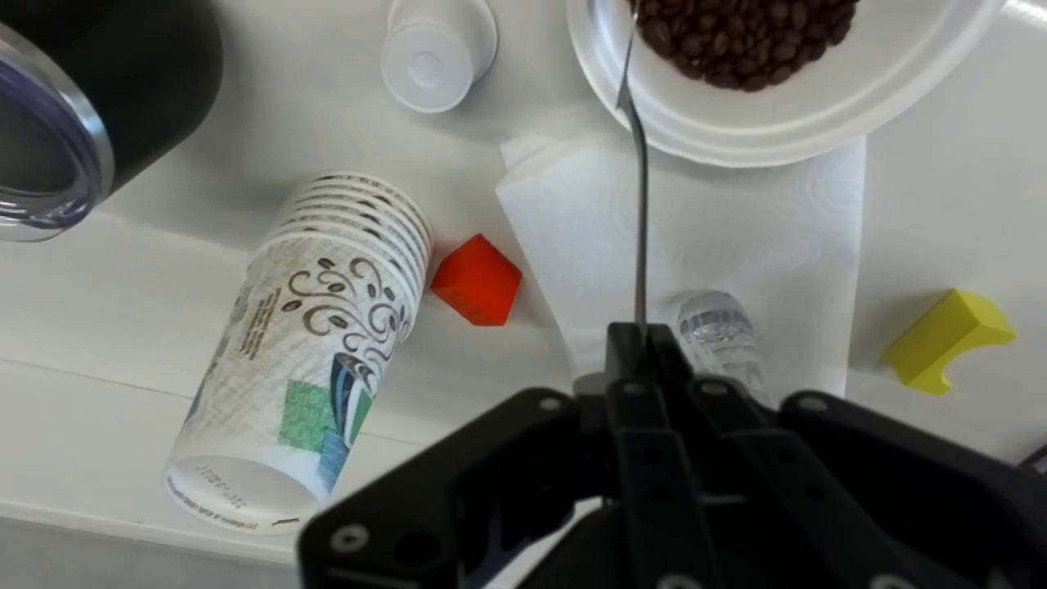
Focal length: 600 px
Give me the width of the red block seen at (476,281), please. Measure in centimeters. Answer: Maybe 5.0 cm.
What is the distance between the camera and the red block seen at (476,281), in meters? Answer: It's 0.346 m away.
